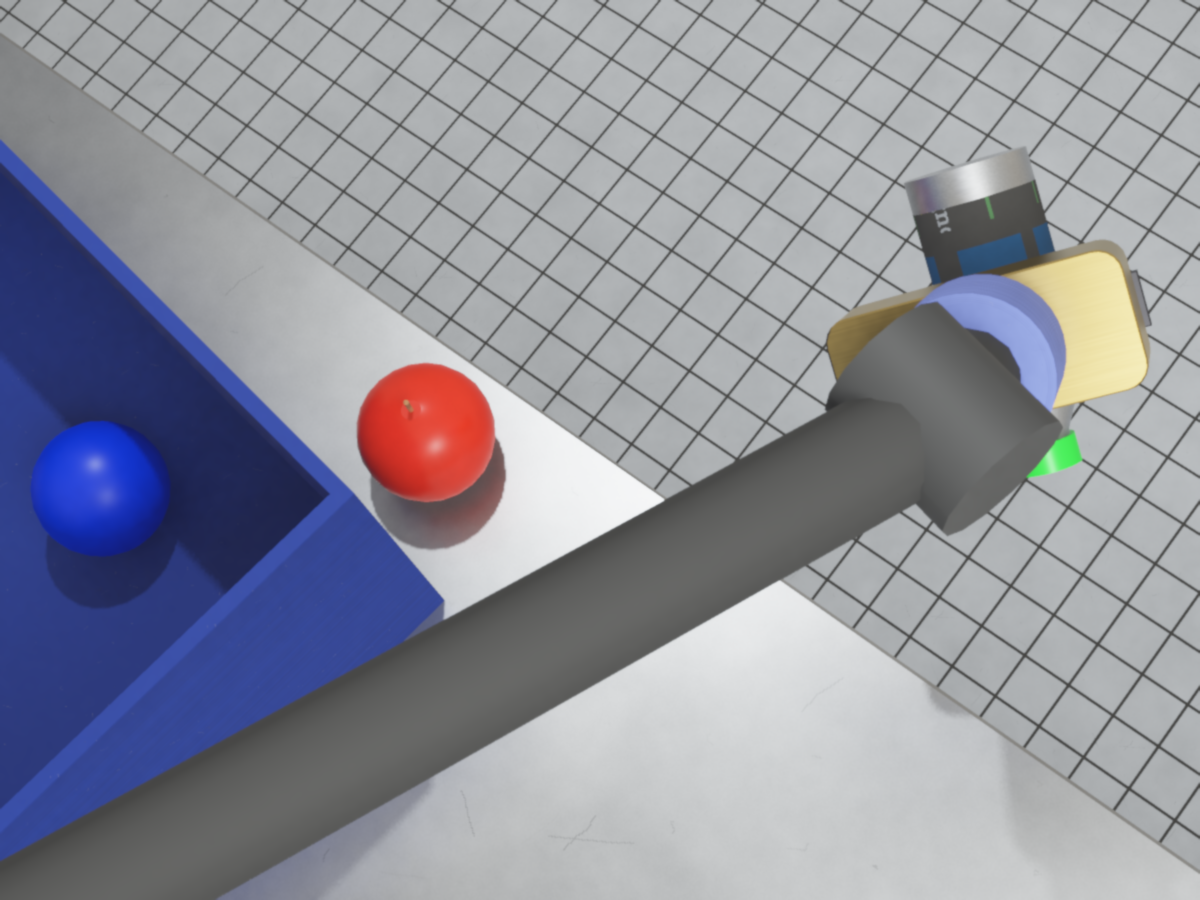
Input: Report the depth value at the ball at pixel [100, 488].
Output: 0.92 metres
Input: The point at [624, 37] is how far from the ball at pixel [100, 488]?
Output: 1.14 metres
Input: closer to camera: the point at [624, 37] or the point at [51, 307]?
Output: the point at [51, 307]
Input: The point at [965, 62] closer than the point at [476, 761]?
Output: no
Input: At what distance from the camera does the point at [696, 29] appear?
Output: 1.93 metres
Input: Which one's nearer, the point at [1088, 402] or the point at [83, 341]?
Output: the point at [83, 341]
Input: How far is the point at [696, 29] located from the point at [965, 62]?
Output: 0.27 metres
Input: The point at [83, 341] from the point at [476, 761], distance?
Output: 0.31 metres
